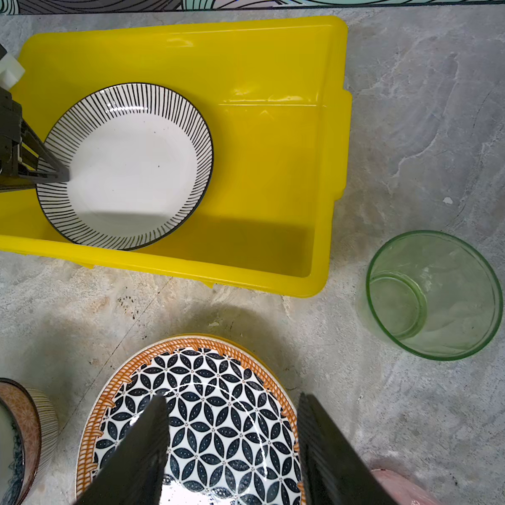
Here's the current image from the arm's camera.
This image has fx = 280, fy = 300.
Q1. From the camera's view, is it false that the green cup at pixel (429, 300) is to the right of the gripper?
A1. No.

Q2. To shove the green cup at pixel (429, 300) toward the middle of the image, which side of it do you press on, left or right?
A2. Right.

